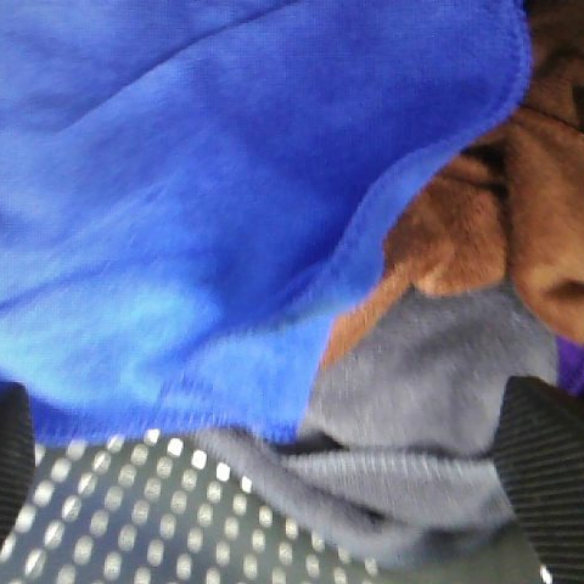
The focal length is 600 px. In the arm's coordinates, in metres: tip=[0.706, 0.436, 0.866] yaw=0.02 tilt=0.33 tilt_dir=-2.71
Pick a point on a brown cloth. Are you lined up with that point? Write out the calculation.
Brown cloth: at (560, 207)
Going straight down, the gripper lands at: (300, 340)
Error right in the picture ≈ 0.058 m
Error up in the picture ≈ 0.024 m
Picture right, in the arm's axes = (cos(yaw), sin(yaw)) = (cos(0.02), sin(0.02)) = (1.000, 0.020)
Picture up, in the arm's axes = (-sin(yaw), cos(yaw)) = (-0.020, 1.000)
Move = error right × picture right + error up × picture up = 0.058 × (1.000, 0.020) + 0.024 × (-0.020, 1.000) = (0.058, 0.025) m
Target = tip + move = (0.706, 0.436) + (0.058, 0.025) = (0.764, 0.461) m
Distance to move = √(0.058² + 0.025²) = 0.063 m
Lined up (within 0.02 m)? 0.063 ≥ 0.02, so no
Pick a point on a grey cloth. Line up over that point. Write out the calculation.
Grey cloth: at (425, 378)
Going straight down, the gripper lands at: (300, 340)
Error right in the picture ≈ 0.032 m
Error up in the picture ≈ -0.033 m
Picture right, in the arm's axes = (cos(yaw), sin(yaw)) = (cos(0.02), sin(0.02)) = (1.000, 0.020)
Picture up, in the arm's axes = (-sin(yaw), cos(yaw)) = (-0.020, 1.000)
Move = error right × picture right + error up × picture up = 0.032 × (1.000, 0.020) + (-0.033) × (-0.020, 1.000) = (0.033, -0.032) m
Target = tip + move = (0.706, 0.436) + (0.033, -0.032) = (0.739, 0.404) m
Distance to move = √(0.033² + (-0.032)²) = 0.046 m
Lined up to begin with (within 0.02 m)? 0.046 ≥ 0.02, so no
